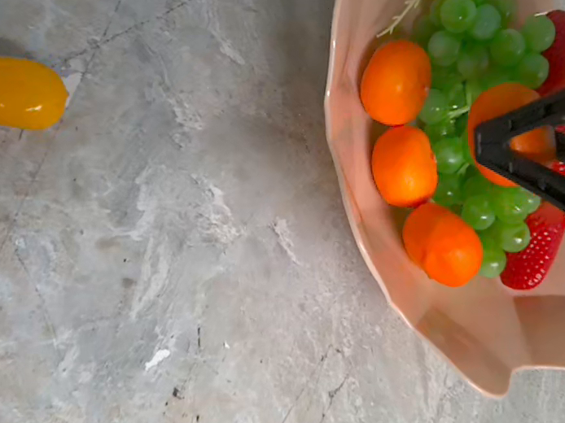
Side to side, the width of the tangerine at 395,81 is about 3cm.
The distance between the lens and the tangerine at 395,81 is 28cm.
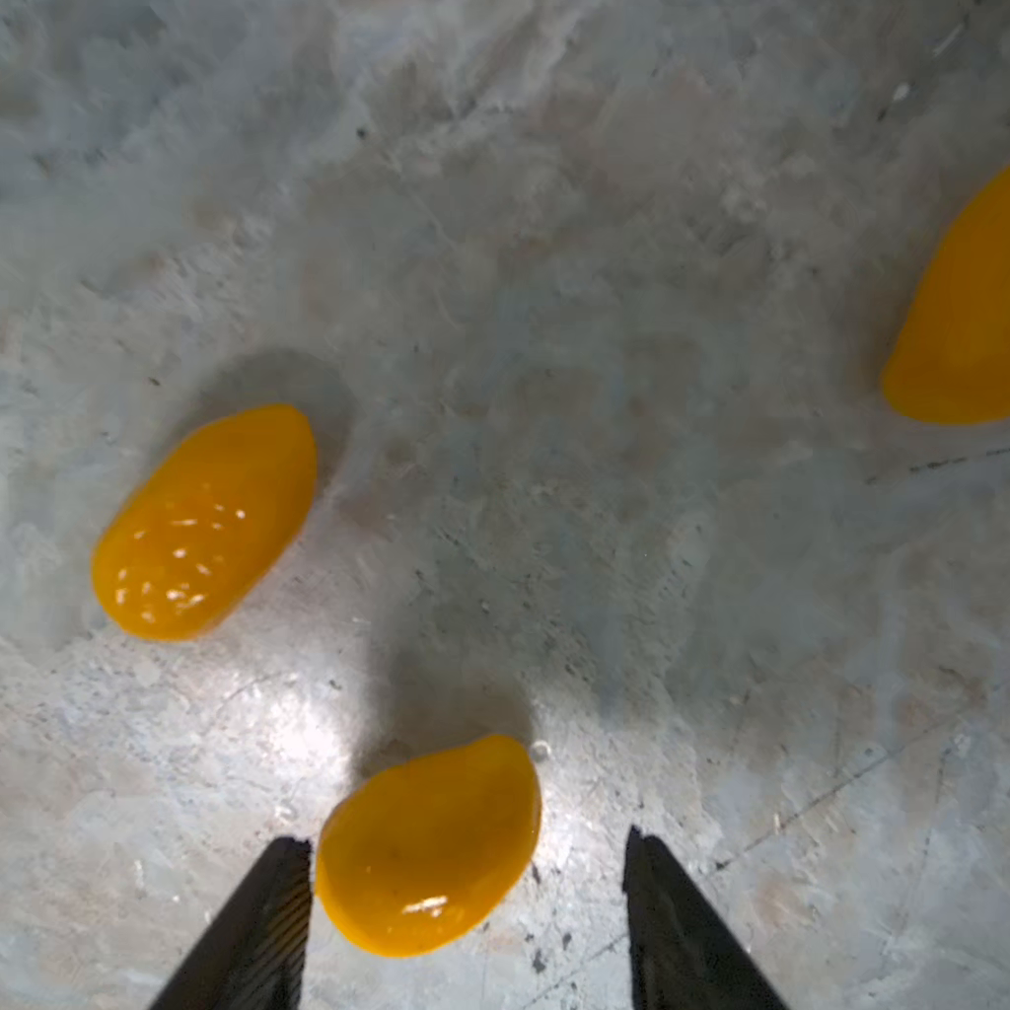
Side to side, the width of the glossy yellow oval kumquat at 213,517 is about 2cm.
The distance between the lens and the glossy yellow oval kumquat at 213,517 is 9cm.
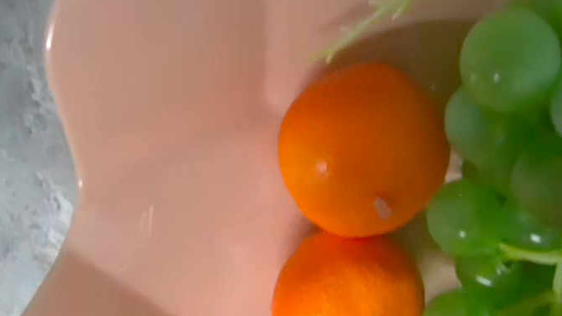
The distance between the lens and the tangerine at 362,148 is 13cm.
